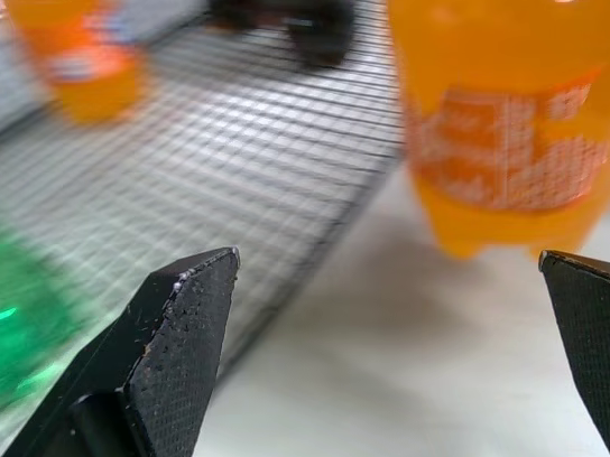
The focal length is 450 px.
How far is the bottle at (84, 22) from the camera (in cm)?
25.4
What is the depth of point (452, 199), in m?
0.114
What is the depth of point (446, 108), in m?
0.096
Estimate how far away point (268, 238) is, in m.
0.202
